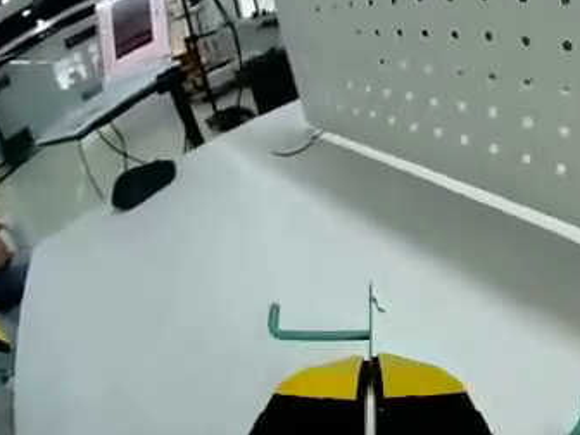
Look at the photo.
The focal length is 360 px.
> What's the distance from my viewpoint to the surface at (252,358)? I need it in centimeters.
~20.9 centimeters
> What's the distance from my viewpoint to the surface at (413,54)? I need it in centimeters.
~23.4 centimeters
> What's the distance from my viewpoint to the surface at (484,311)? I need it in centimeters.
~17.8 centimeters
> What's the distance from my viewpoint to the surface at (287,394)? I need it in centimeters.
~8.5 centimeters
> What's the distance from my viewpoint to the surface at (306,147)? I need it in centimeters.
~42.0 centimeters
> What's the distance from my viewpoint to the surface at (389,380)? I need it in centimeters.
~9.1 centimeters
